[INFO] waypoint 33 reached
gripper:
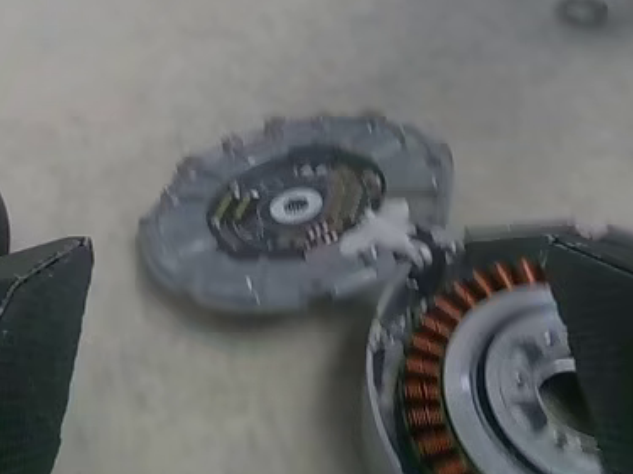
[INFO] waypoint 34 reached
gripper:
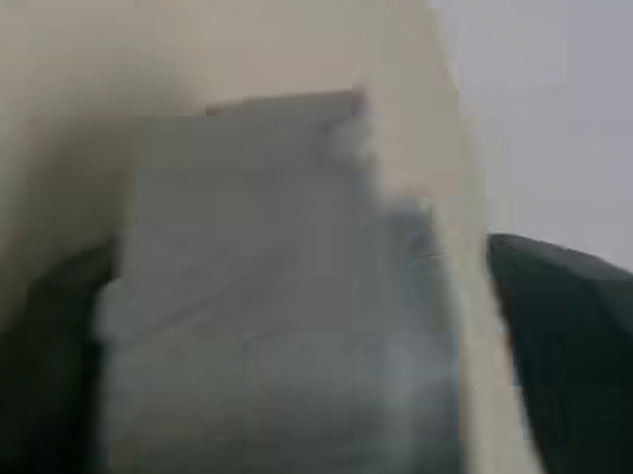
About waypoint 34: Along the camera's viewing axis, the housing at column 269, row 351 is 63 millimetres out.
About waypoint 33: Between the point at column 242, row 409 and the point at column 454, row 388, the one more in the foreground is the point at column 454, row 388.
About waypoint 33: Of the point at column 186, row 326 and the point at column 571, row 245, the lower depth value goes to the point at column 571, row 245.
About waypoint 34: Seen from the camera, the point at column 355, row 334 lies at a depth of 65 millimetres.
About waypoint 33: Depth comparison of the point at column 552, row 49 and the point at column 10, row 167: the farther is the point at column 552, row 49.
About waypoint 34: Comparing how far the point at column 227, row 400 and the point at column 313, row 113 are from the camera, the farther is the point at column 313, row 113.
